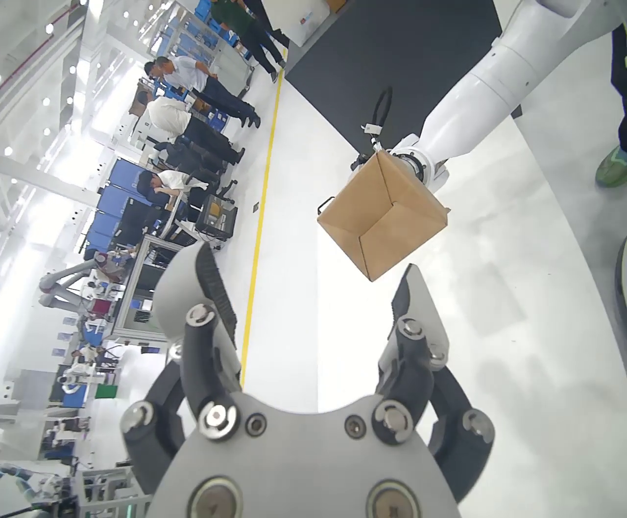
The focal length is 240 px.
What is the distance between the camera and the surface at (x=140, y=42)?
Roughly 18.9ft
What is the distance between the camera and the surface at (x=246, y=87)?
Roughly 17.3ft
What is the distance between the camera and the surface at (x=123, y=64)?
Roughly 19.4ft
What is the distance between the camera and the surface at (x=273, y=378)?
Roughly 5.7ft
